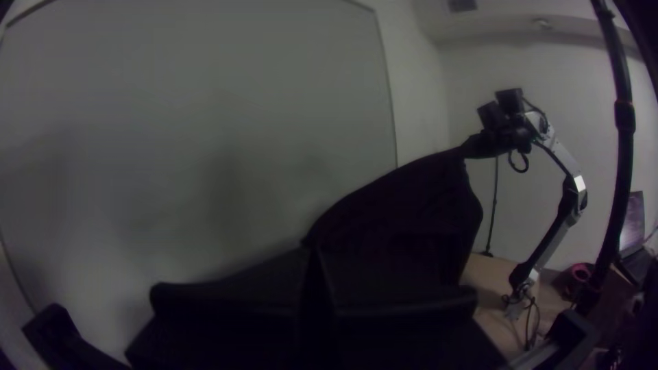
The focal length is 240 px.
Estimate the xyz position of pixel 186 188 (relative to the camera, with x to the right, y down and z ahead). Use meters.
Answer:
(-0.381, -0.004, 0.648)

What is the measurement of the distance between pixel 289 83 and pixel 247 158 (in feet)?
1.042

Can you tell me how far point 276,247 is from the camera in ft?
2.826

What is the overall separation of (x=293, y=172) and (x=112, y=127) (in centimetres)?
64.3

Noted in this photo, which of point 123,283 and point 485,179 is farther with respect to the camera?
point 485,179

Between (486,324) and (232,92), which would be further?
(232,92)

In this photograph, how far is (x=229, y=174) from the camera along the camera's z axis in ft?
2.386

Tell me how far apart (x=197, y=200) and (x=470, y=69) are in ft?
6.621

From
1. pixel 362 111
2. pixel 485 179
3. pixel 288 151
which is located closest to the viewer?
pixel 288 151

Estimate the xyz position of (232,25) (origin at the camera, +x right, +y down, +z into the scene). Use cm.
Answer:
(-27.3, -56.0, 62.8)

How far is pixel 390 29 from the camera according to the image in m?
1.117

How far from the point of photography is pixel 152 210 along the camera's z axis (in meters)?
0.588

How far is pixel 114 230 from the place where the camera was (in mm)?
513

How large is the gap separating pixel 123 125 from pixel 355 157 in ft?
3.024

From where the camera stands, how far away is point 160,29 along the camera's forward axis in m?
0.491

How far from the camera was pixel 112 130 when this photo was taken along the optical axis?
19.02 inches

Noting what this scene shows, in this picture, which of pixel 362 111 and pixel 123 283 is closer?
pixel 123 283

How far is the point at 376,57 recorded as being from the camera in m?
1.063

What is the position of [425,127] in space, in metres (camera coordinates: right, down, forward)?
(0.762, -0.414, 1.420)

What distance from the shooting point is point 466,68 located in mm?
1410

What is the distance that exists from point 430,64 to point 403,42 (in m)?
0.380

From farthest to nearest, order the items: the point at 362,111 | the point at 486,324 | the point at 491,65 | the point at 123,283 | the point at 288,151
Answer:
the point at 491,65 > the point at 362,111 > the point at 288,151 > the point at 123,283 > the point at 486,324

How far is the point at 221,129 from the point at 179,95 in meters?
0.176
